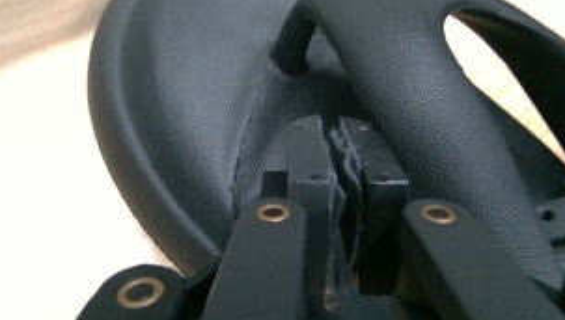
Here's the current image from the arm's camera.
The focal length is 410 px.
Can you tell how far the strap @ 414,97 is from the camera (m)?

Approx. 0.091 m

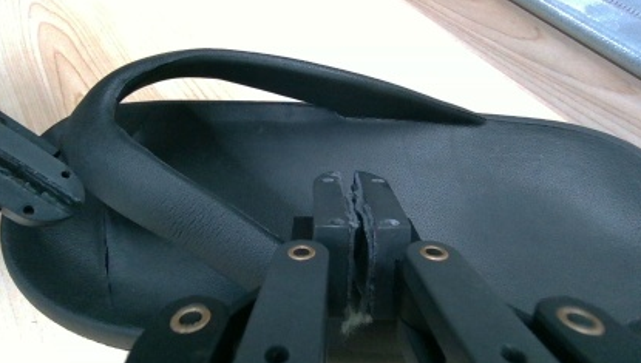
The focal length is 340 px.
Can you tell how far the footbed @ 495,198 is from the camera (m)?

Approx. 0.135 m

